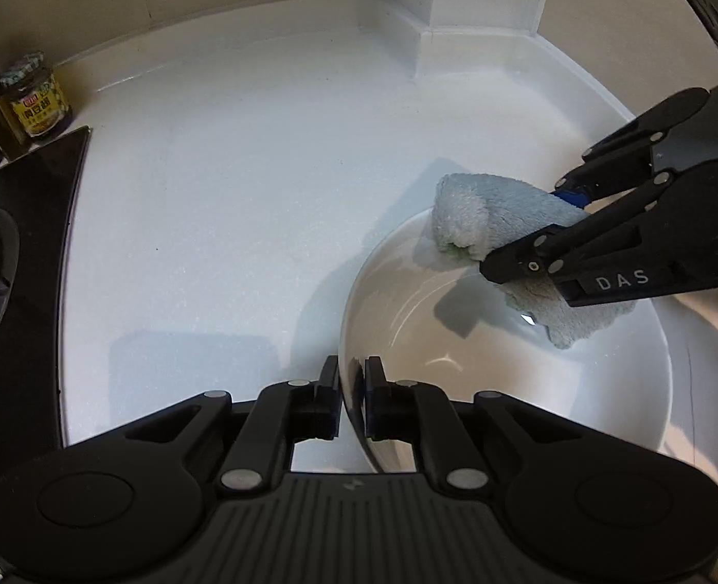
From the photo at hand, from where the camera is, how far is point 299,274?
192mm

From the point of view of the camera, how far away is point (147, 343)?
0.166 meters

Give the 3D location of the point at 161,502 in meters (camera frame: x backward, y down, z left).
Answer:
(-0.045, 0.039, 0.036)

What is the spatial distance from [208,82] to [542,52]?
401 mm

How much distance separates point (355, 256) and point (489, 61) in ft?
1.067

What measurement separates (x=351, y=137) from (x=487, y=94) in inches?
7.08

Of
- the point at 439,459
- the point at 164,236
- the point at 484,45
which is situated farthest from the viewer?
the point at 484,45

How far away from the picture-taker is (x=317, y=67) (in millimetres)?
309

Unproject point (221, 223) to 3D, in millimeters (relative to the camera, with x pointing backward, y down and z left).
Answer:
(-207, -45, 92)

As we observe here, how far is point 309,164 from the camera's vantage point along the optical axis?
236mm

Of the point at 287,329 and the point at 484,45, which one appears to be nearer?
the point at 287,329

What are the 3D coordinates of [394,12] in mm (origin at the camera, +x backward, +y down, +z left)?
(-306, -342, -43)

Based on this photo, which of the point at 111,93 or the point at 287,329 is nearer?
the point at 287,329

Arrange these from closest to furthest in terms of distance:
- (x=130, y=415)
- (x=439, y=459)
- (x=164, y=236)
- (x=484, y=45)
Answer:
(x=439, y=459) < (x=130, y=415) < (x=164, y=236) < (x=484, y=45)

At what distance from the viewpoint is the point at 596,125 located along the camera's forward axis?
283 mm

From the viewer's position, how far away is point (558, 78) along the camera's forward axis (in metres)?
0.298

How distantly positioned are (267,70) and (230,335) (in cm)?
30.2

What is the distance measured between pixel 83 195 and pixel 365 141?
26.0cm

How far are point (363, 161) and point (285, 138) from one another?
0.230ft

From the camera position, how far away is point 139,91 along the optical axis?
0.963ft

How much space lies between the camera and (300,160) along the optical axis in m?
0.237

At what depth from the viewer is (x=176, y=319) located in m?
0.175

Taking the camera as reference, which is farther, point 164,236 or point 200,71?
point 200,71
